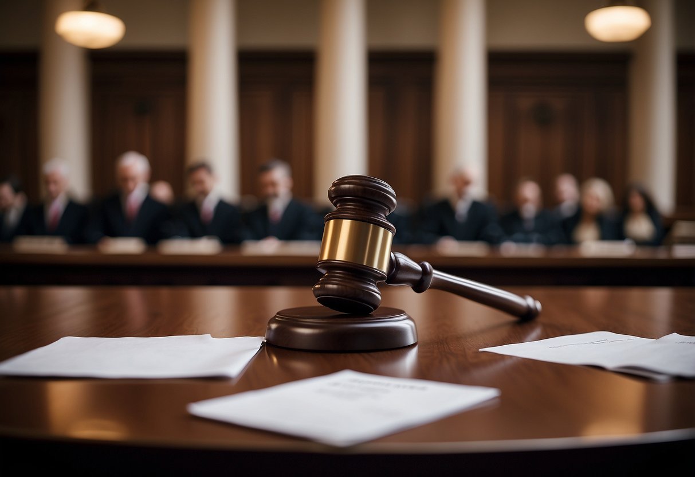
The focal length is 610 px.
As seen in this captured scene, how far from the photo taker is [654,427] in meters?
0.50

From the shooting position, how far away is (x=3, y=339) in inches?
36.7

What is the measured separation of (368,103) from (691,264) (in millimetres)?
6951

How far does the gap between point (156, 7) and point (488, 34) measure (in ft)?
16.8

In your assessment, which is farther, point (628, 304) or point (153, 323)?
point (628, 304)

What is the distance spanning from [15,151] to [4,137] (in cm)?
27

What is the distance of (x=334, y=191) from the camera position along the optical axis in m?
0.87

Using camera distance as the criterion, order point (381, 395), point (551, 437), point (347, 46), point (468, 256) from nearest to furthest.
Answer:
1. point (551, 437)
2. point (381, 395)
3. point (468, 256)
4. point (347, 46)

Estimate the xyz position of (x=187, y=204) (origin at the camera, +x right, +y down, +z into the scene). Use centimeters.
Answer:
(-168, -35, 643)

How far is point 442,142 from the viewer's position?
26.8 ft

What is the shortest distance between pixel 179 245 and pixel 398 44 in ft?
20.7

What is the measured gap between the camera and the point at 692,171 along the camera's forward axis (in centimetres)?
973

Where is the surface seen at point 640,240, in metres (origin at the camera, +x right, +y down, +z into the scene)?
(3.15, 0.02, 6.60)

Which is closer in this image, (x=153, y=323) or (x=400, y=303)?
(x=153, y=323)

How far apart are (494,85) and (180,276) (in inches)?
298

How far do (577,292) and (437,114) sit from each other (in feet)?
23.0

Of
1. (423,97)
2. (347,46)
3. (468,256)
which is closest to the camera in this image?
(468,256)

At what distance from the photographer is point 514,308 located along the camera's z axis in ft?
3.60

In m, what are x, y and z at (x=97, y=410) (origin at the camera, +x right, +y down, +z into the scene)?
(-0.22, 0.15, 0.55)

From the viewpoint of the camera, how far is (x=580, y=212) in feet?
23.1

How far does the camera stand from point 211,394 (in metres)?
0.61

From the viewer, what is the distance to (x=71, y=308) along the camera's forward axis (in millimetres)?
1339
